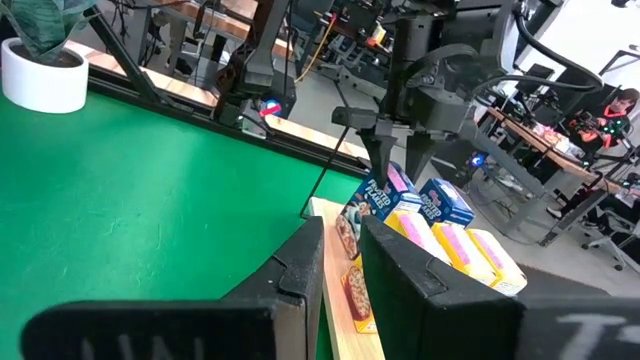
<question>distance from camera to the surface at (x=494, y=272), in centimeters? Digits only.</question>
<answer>33.2</answer>
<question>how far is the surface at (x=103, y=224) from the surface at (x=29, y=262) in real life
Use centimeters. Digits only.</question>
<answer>7.7</answer>
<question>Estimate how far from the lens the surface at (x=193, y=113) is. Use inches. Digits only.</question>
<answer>25.7</answer>
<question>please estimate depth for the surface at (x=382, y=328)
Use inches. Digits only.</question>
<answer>3.3</answer>
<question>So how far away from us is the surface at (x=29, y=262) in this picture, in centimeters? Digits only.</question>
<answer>30.9</answer>
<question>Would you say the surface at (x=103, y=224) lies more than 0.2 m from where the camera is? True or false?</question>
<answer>true</answer>
